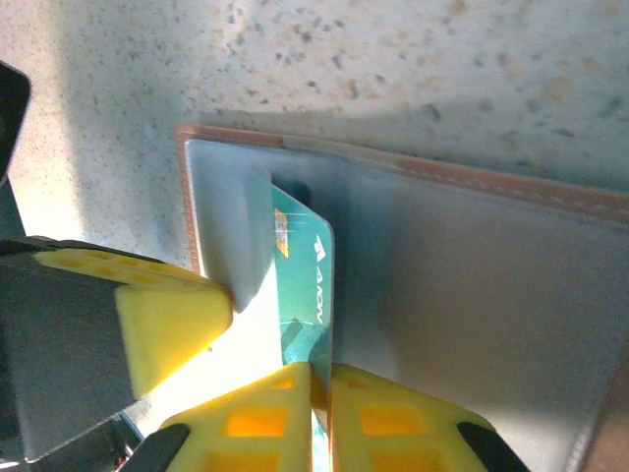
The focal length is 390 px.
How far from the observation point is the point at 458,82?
0.251 ft

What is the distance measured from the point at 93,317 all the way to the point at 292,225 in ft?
0.21

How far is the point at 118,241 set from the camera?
255 mm

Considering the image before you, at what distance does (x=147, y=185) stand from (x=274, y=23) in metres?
0.12

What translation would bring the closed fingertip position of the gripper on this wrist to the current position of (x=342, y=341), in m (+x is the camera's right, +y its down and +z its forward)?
(0.007, -0.004, 0.024)

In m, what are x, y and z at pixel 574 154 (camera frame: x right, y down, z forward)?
(0.045, -0.015, 0.066)

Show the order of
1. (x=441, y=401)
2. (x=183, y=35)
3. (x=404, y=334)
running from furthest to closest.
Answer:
1. (x=183, y=35)
2. (x=404, y=334)
3. (x=441, y=401)

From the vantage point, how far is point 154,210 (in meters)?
0.20

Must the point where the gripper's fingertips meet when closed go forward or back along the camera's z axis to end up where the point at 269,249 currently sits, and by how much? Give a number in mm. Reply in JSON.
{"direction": "forward", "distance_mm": 23}

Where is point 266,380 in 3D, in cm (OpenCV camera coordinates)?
(-1.0, 2.9, 8.0)

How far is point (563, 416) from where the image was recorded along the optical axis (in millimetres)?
77

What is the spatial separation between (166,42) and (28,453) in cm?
14.4

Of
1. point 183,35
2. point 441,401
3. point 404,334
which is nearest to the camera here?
point 441,401

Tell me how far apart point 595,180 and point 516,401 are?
0.161 feet

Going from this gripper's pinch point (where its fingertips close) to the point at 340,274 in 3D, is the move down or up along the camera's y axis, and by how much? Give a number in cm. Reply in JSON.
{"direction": "up", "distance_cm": 2.5}

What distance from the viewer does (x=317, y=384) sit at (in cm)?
8.8

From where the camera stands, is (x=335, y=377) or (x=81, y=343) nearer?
(x=335, y=377)

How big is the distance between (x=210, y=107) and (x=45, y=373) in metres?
0.10

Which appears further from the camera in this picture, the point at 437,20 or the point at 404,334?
the point at 404,334

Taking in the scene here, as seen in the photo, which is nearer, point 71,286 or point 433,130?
point 433,130

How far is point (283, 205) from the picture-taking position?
0.10m

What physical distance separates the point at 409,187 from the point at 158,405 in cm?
28.9

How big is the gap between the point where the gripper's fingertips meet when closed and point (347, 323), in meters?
0.03

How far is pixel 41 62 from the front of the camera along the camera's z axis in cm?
26.8

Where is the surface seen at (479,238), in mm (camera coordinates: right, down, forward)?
(34, 0, 80)

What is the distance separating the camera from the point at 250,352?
0.16 m

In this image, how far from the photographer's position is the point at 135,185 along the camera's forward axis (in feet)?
0.68
